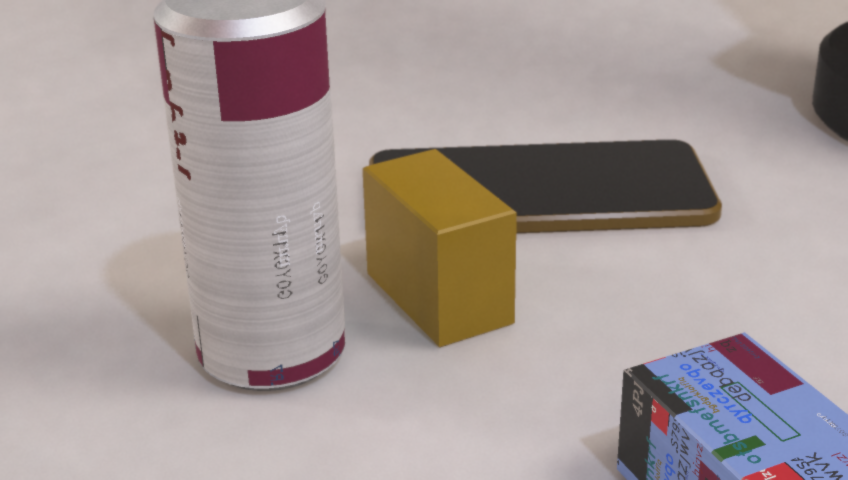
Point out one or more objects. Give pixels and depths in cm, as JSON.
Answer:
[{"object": "phone", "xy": [590, 183], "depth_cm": 56.4}, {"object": "can", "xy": [255, 185], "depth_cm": 40.8}]

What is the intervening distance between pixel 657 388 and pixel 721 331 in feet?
0.342

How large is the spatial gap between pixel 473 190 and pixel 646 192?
0.112m

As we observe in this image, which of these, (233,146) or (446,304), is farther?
(446,304)

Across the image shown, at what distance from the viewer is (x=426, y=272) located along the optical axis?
46.4cm

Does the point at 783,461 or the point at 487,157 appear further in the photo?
the point at 487,157

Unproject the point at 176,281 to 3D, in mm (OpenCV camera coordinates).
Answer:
(-97, 16, 516)

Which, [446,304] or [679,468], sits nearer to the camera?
[679,468]

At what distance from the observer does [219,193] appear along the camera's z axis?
41.0 centimetres

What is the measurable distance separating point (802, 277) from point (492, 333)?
0.416 ft

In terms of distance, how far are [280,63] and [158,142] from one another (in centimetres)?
25.1

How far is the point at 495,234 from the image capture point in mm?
460

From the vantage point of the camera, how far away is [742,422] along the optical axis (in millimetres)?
367

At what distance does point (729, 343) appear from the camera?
15.80 inches

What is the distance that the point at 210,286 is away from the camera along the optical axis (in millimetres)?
431

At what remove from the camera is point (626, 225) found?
54.2cm

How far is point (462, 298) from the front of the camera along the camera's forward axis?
0.466m

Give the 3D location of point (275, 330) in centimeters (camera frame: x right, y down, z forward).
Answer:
(-4.9, 3.0, 43.5)
